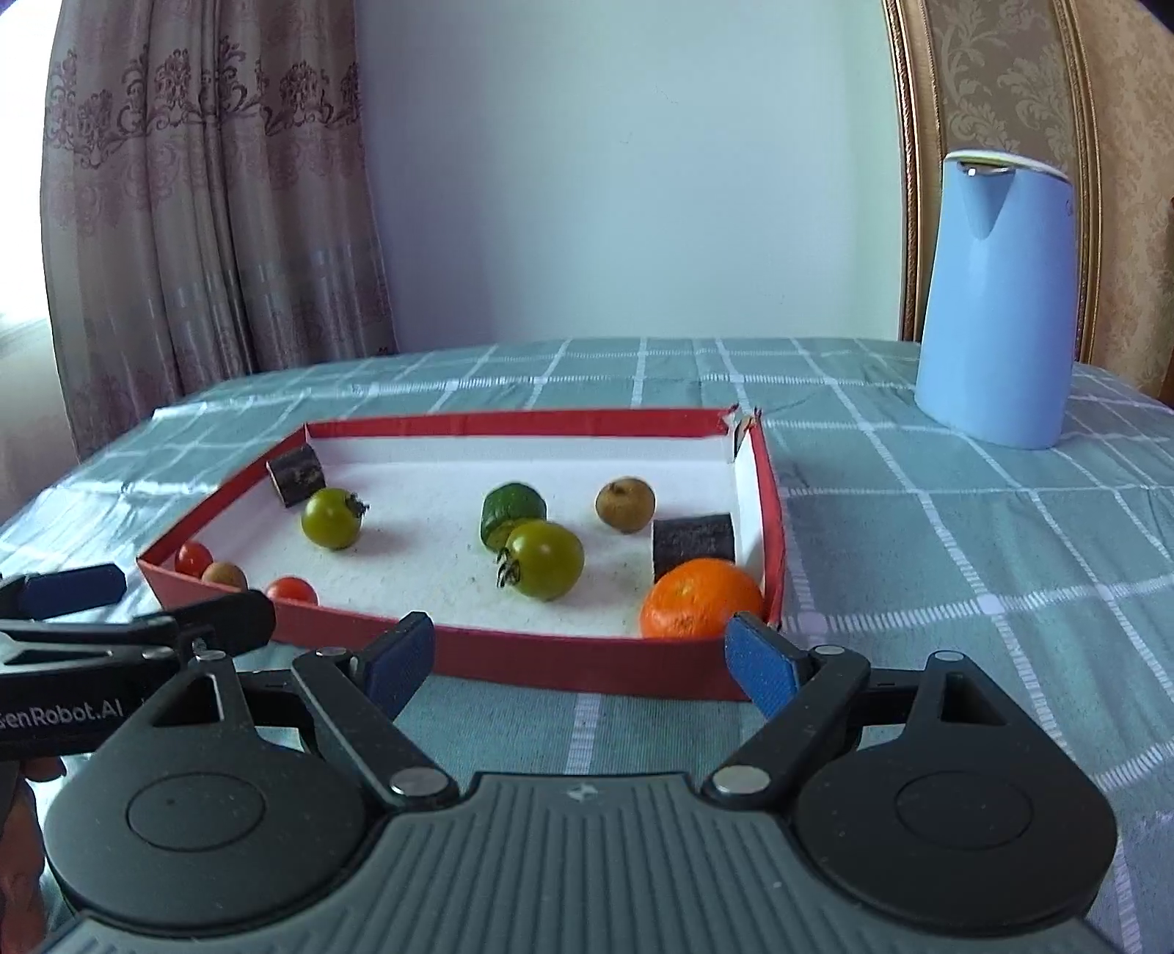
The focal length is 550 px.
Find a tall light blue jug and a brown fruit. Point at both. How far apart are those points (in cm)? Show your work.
Tall light blue jug: at (1000, 316), depth ≈ 31.2 cm
Brown fruit: at (625, 505), depth ≈ 27.0 cm
Gap across the image ≈ 32.9 cm
Depth gap = 31.2 - 27.0 = 4.2 cm
Distance = √(gap across the image² + depth gap²) = √(32.9² + 4.2²) = 33.2 cm
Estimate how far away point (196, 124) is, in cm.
69.5
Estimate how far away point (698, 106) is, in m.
0.864
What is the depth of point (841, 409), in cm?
41.0
